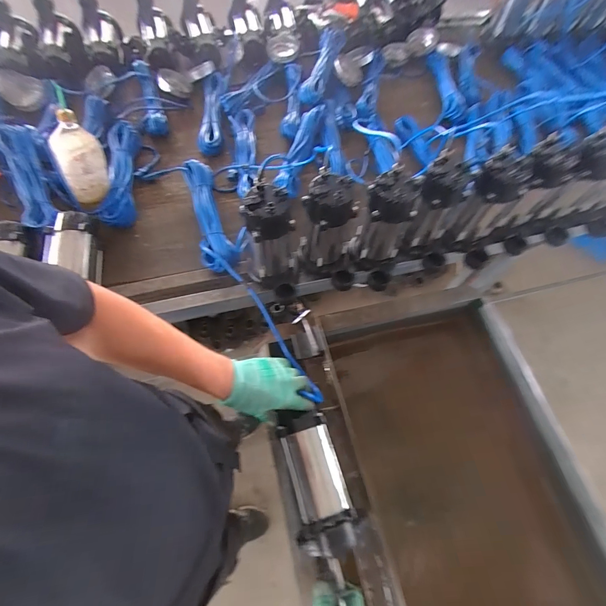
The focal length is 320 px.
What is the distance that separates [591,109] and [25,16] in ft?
5.713

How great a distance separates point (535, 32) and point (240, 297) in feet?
4.802

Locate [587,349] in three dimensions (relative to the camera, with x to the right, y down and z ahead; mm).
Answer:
(1341, 220, 1502)

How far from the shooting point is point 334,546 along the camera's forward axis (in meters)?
0.428

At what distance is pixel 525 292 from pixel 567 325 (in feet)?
0.890

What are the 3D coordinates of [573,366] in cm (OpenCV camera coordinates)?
(127.5, 30.1, 150.2)

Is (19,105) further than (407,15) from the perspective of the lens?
No

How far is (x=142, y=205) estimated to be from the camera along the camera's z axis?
84.4 cm

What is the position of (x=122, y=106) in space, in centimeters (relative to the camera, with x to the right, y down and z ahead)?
(-52.9, -57.7, 93.6)

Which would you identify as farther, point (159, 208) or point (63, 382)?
point (159, 208)

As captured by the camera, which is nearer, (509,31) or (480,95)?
(480,95)

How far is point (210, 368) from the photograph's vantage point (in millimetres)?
479

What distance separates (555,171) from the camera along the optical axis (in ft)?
2.207

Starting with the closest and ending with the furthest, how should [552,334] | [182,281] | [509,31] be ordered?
[182,281]
[509,31]
[552,334]

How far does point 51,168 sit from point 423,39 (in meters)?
1.268

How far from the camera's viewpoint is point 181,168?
846 mm

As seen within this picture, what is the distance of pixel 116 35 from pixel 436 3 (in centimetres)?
113.5

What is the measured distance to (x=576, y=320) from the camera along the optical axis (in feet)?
4.994

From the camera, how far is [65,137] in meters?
0.709

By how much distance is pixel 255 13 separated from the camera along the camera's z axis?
3.387ft

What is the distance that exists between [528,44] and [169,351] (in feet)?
5.404

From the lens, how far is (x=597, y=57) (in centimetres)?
112.4

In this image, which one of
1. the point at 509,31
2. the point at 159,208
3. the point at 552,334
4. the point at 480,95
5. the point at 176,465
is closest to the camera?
the point at 176,465
